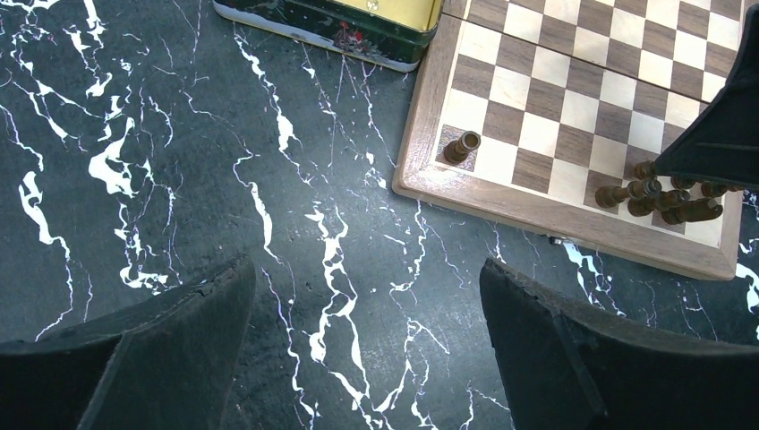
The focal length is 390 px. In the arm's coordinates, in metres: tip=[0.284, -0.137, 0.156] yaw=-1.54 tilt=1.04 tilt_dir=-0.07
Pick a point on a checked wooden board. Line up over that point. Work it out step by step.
Checked wooden board: pixel (573, 118)
Where the gripper would land: (337, 271)
Offset right in the picture ≈ 0.183 m
Offset up in the picture ≈ 0.119 m
Picture right, in the arm's axes = (cos(yaw), sin(yaw)) = (cos(-1.54), sin(-1.54)) = (0.031, -1.000)
Picture up, in the arm's axes = (-sin(yaw), cos(yaw)) = (1.000, 0.031)
Move = offset right × picture right + offset up × picture up = 0.183 × (0.031, -1.000) + 0.119 × (1.000, 0.031) = (0.125, -0.179) m
New position = tip + move = (0.284, -0.137) + (0.125, -0.179) = (0.409, -0.316) m
Length of the move = √(0.125² + (-0.179)²) = 0.218 m
Already lined up (within 0.02 m)? 0.218 ≥ 0.02, so no
